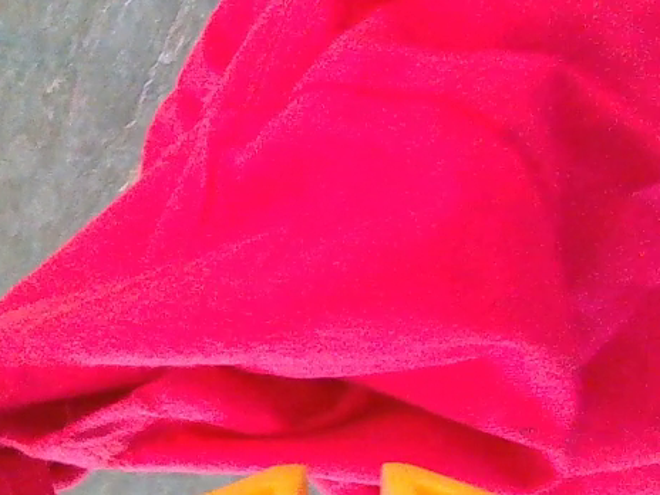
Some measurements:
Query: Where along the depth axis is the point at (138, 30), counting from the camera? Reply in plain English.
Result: Roughly 14 inches from the viewpoint.
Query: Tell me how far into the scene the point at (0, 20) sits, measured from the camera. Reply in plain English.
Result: It's 19 inches away.
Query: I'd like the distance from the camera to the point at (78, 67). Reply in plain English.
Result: Somewhere near 16 inches.
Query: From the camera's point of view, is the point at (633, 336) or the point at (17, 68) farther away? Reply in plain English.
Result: Looks like the point at (17, 68).
